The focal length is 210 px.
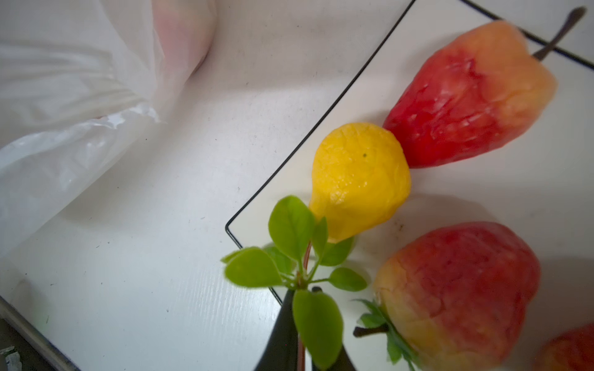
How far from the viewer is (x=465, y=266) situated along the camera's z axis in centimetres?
8.9

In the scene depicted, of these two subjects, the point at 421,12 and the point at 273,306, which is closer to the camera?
the point at 421,12

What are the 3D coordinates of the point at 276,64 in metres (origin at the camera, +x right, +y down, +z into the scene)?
(-0.026, -0.105, 0.200)

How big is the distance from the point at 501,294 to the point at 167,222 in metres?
0.266

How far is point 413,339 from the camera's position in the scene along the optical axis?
0.088 meters

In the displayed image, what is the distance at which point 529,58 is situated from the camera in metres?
0.087

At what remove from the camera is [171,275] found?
0.694 feet

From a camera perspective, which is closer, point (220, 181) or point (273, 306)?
point (273, 306)

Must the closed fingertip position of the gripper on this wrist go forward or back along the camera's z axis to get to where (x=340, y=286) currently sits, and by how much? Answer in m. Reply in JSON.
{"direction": "forward", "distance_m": 0.038}

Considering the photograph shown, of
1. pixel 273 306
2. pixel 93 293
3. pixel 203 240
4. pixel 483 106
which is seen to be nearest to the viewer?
pixel 483 106

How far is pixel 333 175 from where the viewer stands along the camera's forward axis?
0.105m

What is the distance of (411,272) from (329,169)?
0.058m

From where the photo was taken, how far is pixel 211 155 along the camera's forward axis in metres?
0.214

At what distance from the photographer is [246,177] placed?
0.194m

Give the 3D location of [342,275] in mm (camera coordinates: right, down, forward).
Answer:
(25, 57, 134)

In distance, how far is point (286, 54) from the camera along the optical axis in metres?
0.197

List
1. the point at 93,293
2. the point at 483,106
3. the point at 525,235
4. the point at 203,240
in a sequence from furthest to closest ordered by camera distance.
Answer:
1. the point at 93,293
2. the point at 203,240
3. the point at 525,235
4. the point at 483,106

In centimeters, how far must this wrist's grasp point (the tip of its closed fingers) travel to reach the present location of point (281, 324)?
2.5

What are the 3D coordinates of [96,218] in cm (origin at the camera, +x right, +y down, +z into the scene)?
(-26.9, 4.6, 27.1)

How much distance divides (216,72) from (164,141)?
9.8 centimetres

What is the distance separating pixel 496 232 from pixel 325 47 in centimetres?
17.2

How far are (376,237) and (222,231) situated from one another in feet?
0.451

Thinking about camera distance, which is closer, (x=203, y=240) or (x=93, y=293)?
(x=203, y=240)

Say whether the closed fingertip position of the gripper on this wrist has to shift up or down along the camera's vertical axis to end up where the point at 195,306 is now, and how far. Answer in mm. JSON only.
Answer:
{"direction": "down", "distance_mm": 60}

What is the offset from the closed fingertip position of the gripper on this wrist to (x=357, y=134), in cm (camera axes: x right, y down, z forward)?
(2.8, -7.2, 1.1)

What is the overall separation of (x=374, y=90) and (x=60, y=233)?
44.4cm

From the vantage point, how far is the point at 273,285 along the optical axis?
0.080 metres
